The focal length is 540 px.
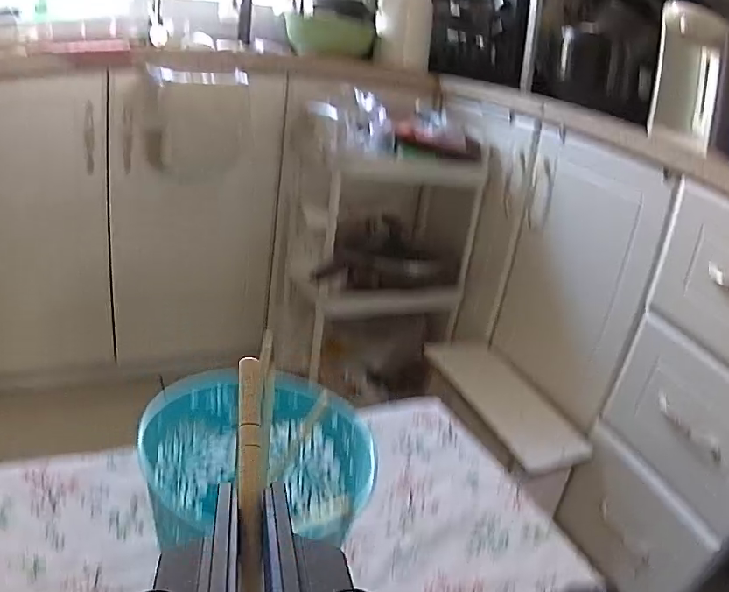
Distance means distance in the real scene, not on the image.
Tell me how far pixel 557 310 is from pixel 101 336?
3.142ft

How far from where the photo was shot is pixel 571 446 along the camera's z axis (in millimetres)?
869

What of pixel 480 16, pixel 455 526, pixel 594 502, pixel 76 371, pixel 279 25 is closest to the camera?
pixel 455 526

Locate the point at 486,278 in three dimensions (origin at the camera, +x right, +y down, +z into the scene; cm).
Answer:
(26.3, -4.0, 114.1)

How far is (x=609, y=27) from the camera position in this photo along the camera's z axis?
3.338 ft

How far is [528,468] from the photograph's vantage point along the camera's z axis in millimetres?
797

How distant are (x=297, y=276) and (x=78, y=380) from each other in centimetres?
58.1

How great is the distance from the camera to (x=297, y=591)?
0.080 m

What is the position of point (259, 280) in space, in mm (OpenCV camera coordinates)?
(-240, -36, 1223)

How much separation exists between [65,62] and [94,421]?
0.763 metres

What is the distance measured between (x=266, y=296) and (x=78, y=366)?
0.473m

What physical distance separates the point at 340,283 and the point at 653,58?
85.0 centimetres

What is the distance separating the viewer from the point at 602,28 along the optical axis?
3.361 ft

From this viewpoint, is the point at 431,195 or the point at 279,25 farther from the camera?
the point at 279,25

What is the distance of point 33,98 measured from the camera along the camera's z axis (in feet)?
2.703

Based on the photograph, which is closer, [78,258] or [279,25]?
[78,258]

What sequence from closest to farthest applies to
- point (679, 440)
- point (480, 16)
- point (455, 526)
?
point (455, 526)
point (679, 440)
point (480, 16)

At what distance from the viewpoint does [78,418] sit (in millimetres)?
1038

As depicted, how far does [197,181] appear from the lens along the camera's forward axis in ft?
3.462

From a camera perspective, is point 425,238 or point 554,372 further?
point 425,238

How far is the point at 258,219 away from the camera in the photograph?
115.6cm

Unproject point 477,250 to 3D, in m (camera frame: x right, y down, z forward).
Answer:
(0.248, -0.100, 1.156)

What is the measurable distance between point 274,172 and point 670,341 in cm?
83.6
